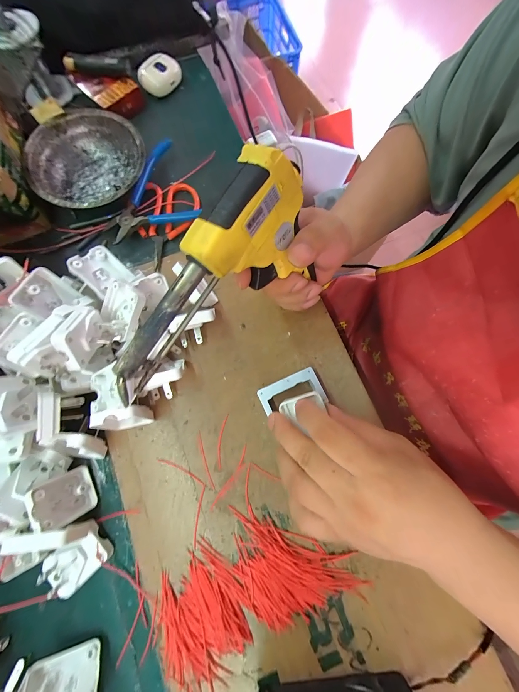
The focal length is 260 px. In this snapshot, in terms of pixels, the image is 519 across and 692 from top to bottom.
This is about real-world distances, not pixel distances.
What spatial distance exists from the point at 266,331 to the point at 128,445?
7.14 inches

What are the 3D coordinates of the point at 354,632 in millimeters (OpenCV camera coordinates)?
(81, 246, 223)

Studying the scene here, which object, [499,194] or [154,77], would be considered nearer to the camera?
[499,194]

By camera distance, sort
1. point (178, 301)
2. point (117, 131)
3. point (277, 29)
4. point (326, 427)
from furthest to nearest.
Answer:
point (277, 29) → point (117, 131) → point (326, 427) → point (178, 301)

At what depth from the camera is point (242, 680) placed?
8.45 inches

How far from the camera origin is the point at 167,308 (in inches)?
6.34

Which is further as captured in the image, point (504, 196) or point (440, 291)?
point (440, 291)

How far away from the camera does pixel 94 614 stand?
0.224 metres

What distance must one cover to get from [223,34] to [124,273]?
407 millimetres

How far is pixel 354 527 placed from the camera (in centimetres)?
17.0

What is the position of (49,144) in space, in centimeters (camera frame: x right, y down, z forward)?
(-24.4, -23.3, 30.2)

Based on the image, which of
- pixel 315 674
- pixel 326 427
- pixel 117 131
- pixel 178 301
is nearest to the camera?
pixel 178 301

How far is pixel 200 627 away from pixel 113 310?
0.286m

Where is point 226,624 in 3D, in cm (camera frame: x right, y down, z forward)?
(-2.8, 23.2, 21.7)

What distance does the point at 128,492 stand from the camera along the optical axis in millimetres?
246

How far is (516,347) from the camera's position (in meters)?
0.183

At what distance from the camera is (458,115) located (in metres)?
0.242

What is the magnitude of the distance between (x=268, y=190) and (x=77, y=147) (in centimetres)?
32.0

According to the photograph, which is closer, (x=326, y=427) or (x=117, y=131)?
(x=326, y=427)

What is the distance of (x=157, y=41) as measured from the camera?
37.2 cm

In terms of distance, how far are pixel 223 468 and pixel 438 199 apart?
38.5 cm

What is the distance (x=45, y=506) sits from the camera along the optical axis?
21.8cm

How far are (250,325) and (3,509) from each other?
0.847 feet
